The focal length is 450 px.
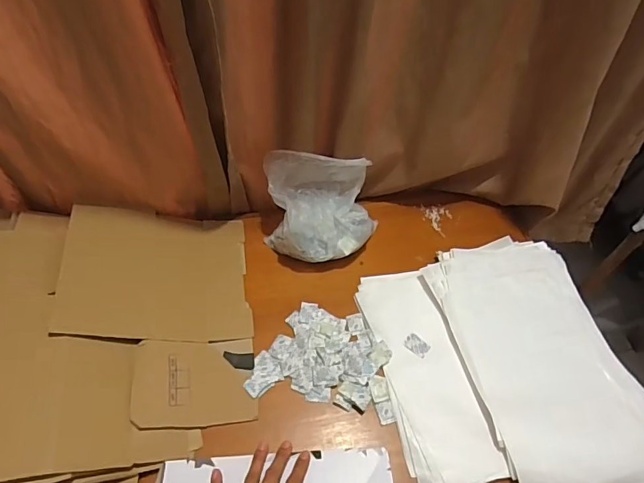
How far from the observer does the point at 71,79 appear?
61.8 centimetres

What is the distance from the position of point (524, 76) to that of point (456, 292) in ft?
1.28

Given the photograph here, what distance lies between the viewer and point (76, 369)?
64.3 cm

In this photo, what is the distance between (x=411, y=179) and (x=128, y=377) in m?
0.63

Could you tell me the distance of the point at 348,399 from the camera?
28.09 inches

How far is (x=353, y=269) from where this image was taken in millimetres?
881

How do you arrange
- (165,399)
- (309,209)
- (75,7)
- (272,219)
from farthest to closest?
(272,219), (309,209), (165,399), (75,7)

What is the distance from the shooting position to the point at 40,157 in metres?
0.71

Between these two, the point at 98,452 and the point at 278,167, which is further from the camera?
the point at 278,167

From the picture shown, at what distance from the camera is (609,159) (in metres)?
0.93

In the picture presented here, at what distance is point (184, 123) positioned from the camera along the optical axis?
0.72m

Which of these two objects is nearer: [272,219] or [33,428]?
[33,428]

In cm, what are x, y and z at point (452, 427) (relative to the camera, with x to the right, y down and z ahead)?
(20.1, 28.6, 69.7)

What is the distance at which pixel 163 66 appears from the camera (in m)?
0.63

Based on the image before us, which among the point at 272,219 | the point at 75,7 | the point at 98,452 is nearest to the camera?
the point at 75,7

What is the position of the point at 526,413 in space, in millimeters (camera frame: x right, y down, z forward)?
(311, 262, 692)

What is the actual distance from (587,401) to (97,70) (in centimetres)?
87.6

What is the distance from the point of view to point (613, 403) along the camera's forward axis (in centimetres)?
71.3

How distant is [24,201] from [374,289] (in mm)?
673

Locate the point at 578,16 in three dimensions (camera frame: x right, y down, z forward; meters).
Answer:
(0.355, -0.312, 0.630)

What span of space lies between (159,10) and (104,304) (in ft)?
1.46

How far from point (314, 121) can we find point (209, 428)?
0.53m
